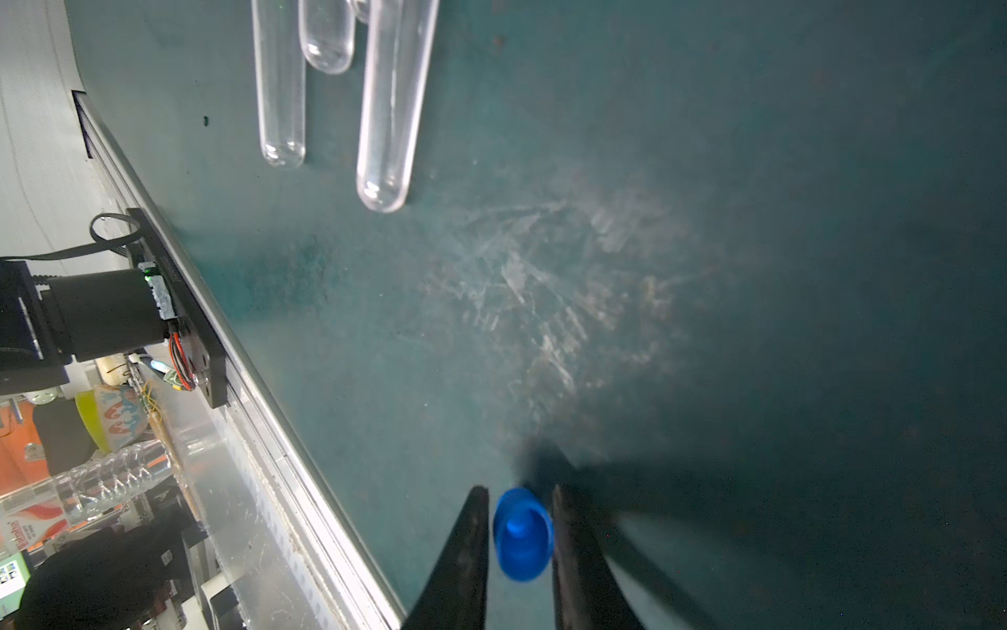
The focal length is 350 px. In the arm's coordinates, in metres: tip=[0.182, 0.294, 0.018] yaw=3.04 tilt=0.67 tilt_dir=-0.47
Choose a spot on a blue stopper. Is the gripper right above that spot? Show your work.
Blue stopper: pixel (522, 523)
Going straight down, the gripper lands at: (516, 508)
Error right in the image ~ 0.006 m
Error up in the image ~ 0.003 m
Image right, in the arm's axes = (cos(yaw), sin(yaw)) = (cos(3.04), sin(3.04)) = (-0.995, 0.101)
Image up, in the arm's axes = (-sin(yaw), cos(yaw)) = (-0.101, -0.995)
Move = error right * image right + error up * image up = 0.006 * (-0.995, 0.101) + 0.003 * (-0.101, -0.995) = (-0.006, -0.002) m
New position = tip + move = (0.182, 0.294) + (-0.006, -0.002) = (0.176, 0.292) m
Length of the move = sqrt((-0.006)**2 + (-0.002)**2) = 0.006 m
Lined up (within 0.02 m)? 0.006 < 0.02, so yes
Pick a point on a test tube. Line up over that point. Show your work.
Test tube: pixel (379, 185)
Going straight down, the gripper lands at: (516, 508)
Error right in the image ~ -0.052 m
Error up in the image ~ 0.080 m
Image right, in the arm's axes = (cos(yaw), sin(yaw)) = (cos(3.04), sin(3.04)) = (-0.995, 0.101)
Image up, in the arm's axes = (-sin(yaw), cos(yaw)) = (-0.101, -0.995)
Move = error right * image right + error up * image up = -0.052 * (-0.995, 0.101) + 0.080 * (-0.101, -0.995) = (0.044, -0.085) m
New position = tip + move = (0.182, 0.294) + (0.044, -0.085) = (0.226, 0.209) m
Length of the move = sqrt(0.044**2 + (-0.085)**2) = 0.096 m
Lined up before moving (within 0.02 m)? 0.096 >= 0.02, so no
